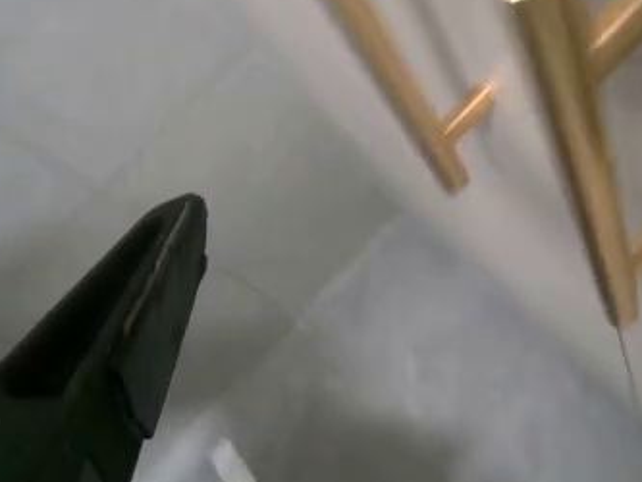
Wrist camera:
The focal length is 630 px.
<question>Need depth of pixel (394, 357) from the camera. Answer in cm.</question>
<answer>85.3</answer>
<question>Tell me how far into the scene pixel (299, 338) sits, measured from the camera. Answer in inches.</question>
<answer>36.7</answer>
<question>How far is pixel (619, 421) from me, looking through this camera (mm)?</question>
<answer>681</answer>
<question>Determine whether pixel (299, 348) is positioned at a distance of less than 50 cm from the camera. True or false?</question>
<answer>false</answer>
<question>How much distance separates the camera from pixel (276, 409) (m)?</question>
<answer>0.912</answer>
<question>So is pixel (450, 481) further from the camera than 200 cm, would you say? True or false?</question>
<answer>false</answer>
